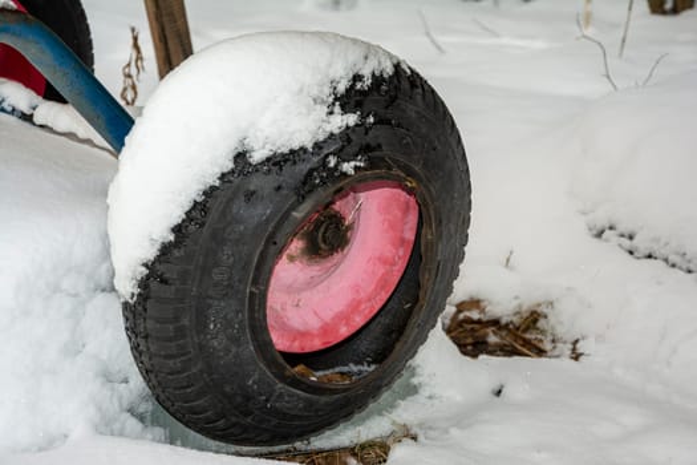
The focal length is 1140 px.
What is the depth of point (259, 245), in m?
0.918
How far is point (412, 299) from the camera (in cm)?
106.1
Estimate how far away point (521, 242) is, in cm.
138.5
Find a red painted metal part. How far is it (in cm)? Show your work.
Location: (345, 273)
Opposite edges: (276, 348), (408, 193)
Size in the image = sqrt((408 - 276)^2 + (348 - 193)^2) = 204 px
Actual size: about 19.0 cm
Distance from the camera = focal length * actual size / size in the image = 1140 * 19.0 / 204 = 106.2 cm
